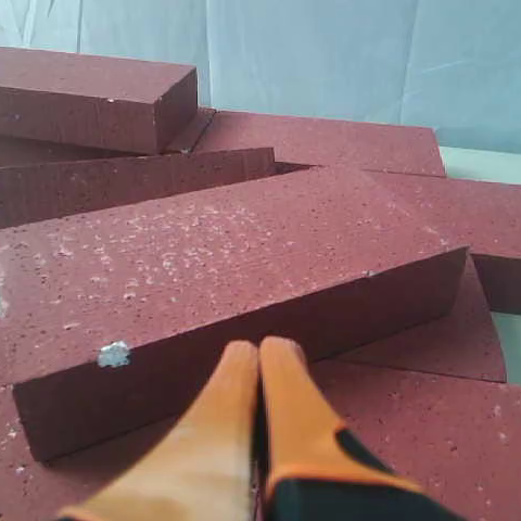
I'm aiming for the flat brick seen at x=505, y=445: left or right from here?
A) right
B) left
A)

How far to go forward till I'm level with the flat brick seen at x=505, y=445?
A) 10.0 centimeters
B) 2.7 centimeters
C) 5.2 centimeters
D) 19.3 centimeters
A)

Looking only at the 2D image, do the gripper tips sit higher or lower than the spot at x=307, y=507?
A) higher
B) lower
A)

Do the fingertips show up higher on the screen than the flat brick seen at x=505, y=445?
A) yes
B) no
A)

